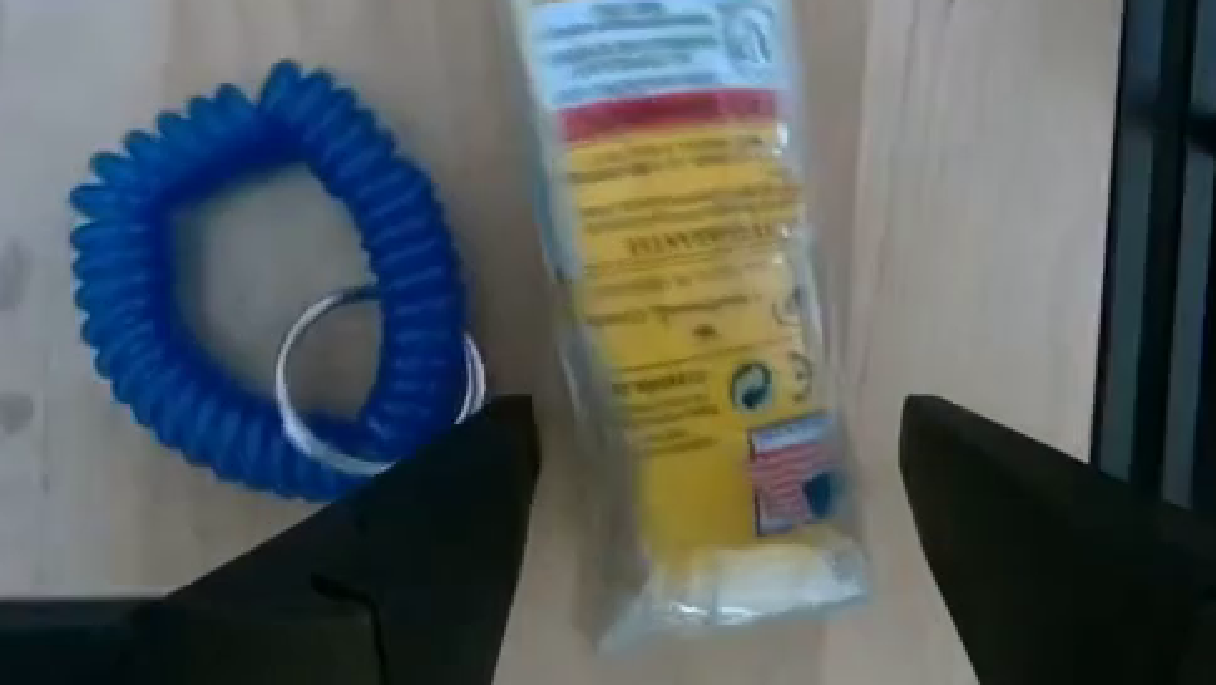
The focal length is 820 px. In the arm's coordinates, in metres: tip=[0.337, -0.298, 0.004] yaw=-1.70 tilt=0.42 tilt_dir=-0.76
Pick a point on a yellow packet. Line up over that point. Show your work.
Yellow packet: at (678, 224)
Where the gripper would land: (713, 424)
Error right in the image ~ -0.008 m
Error up in the image ~ 0.026 m
Image right, in the arm's axes = (cos(yaw), sin(yaw)) = (cos(-1.70), sin(-1.70)) = (-0.129, -0.992)
Image up, in the arm's axes = (-sin(yaw), cos(yaw)) = (0.992, -0.129)
Move = error right * image right + error up * image up = -0.008 * (-0.129, -0.992) + 0.026 * (0.992, -0.129) = (0.027, 0.005) m
Goal = tip + move = (0.337, -0.298) + (0.027, 0.005) = (0.364, -0.293) m
Distance to move = sqrt(0.027**2 + 0.005**2) = 0.027 m
Lined up already (within 0.02 m)? 0.027 >= 0.02, so no
